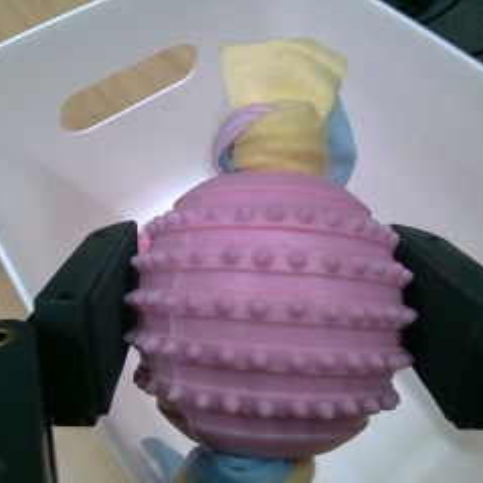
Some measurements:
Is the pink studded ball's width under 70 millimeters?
Yes.
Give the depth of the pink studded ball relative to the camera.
66 millimeters.
